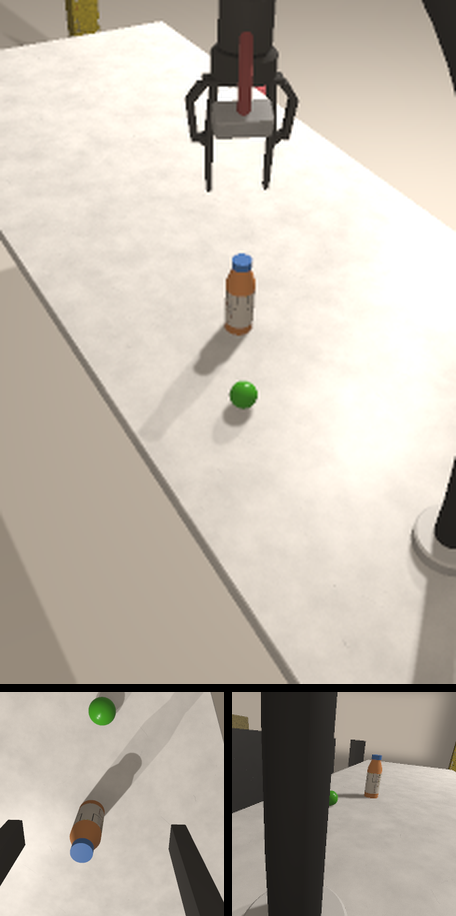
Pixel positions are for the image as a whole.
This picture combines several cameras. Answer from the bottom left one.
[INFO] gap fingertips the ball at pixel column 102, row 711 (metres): 0.301
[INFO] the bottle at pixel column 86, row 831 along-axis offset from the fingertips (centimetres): 23.2
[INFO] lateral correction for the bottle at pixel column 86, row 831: left
